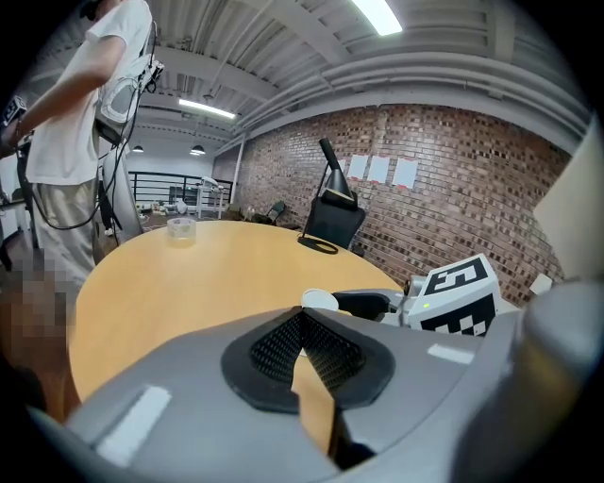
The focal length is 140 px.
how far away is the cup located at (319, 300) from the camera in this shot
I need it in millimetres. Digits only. 205
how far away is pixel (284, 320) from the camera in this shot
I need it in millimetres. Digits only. 87
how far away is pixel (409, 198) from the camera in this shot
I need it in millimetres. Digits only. 1226
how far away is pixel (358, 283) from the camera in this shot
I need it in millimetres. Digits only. 462
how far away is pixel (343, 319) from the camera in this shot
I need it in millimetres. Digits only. 90
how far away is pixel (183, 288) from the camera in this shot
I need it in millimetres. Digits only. 248
